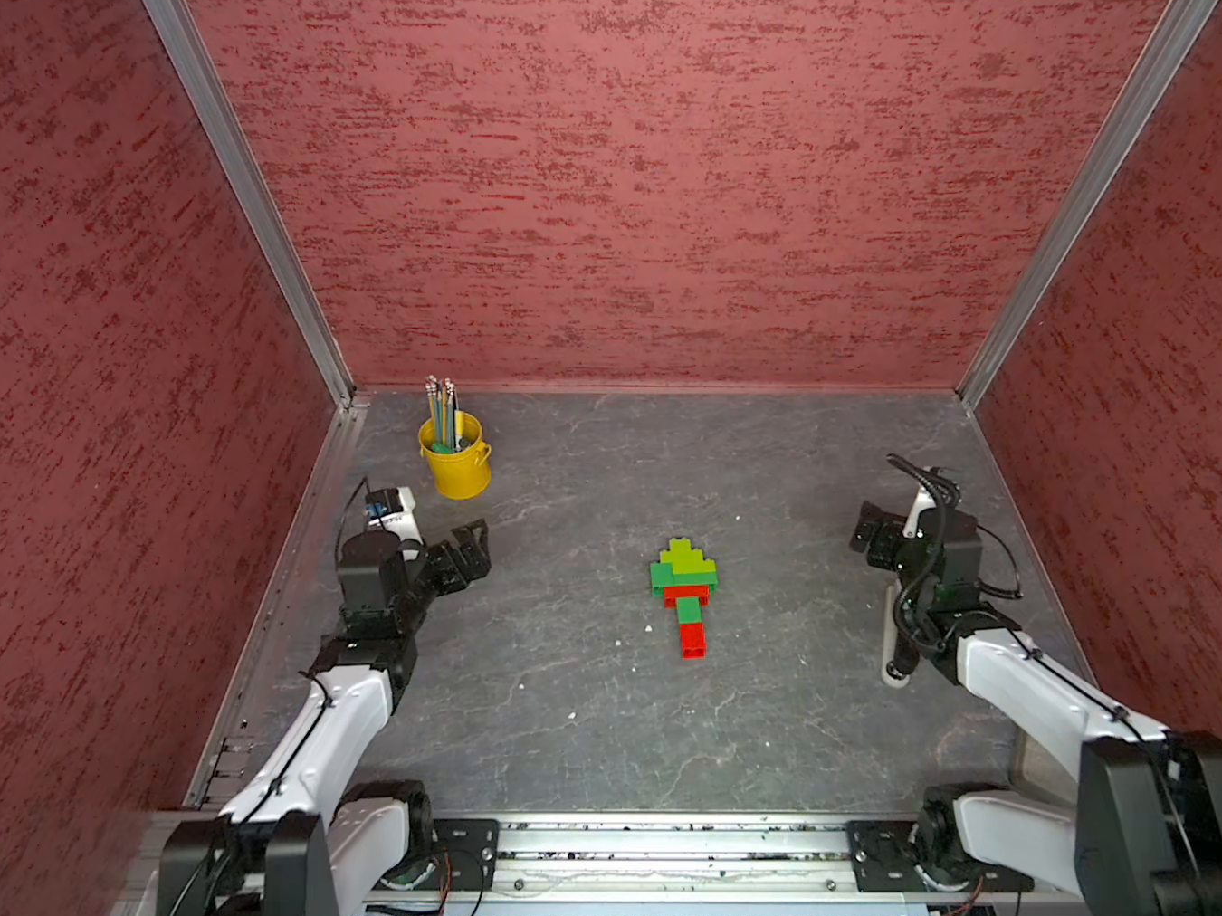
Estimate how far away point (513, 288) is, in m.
1.077
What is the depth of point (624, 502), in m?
1.084
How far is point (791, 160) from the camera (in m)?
0.914
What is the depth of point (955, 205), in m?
0.976
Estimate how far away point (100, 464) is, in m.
0.696
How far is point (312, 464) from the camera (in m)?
1.184
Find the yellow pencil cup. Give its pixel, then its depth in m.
(462, 463), 1.014 m
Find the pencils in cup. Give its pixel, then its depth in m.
(443, 414), 1.003 m
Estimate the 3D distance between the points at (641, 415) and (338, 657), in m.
0.703
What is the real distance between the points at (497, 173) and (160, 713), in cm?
81.9
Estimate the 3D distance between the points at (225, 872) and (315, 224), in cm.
87.4
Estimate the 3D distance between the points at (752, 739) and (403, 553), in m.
0.500
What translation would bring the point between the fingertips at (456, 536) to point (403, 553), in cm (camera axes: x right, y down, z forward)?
-0.8, -0.5, -18.3
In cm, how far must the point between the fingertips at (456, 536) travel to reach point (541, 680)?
22.8
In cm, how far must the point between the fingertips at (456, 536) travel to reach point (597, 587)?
23.1
